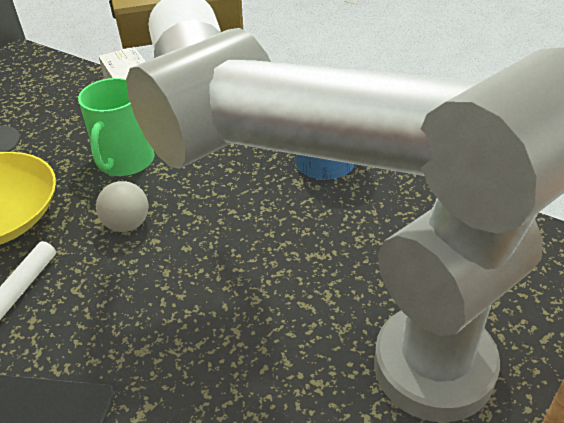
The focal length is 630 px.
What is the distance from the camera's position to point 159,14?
622 mm

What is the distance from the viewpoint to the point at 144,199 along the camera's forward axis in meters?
0.822

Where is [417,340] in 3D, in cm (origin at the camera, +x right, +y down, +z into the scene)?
(13.0, 12.4, 60.0)

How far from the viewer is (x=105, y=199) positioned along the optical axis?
0.803m

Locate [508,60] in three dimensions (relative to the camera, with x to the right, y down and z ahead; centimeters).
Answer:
(88.3, -58.9, 242.7)

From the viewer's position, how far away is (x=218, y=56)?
0.545m

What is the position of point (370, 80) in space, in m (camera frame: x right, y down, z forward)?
(0.067, -0.098, 0.469)

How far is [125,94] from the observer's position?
3.056 feet

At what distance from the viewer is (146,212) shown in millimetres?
827

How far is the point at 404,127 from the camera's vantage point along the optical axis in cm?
44.5

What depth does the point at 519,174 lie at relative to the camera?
0.386m

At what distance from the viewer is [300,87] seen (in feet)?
1.610

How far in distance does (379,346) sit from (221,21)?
383 mm

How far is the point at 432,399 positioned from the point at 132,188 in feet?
1.479
